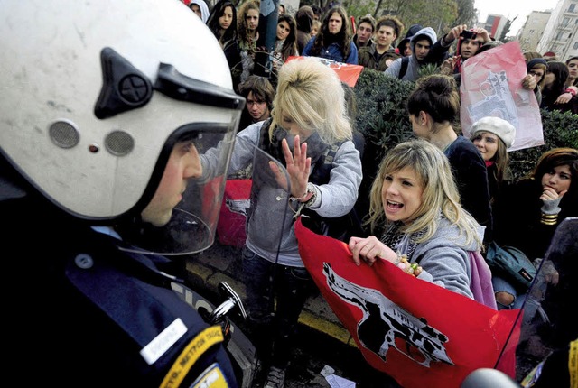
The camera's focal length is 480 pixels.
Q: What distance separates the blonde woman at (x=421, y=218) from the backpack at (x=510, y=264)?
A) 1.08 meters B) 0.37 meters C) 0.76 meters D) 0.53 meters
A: C
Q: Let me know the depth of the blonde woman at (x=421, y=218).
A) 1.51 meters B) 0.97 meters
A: A
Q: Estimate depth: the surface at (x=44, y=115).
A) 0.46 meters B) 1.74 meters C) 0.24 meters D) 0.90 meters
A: D
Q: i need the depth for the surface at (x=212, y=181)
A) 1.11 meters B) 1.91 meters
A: A
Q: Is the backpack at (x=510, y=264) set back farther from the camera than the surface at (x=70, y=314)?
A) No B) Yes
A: B
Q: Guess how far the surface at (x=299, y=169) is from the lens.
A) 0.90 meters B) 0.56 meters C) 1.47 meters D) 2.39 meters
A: C
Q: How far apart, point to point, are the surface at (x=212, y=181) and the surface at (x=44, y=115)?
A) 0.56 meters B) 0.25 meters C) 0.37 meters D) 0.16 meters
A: C
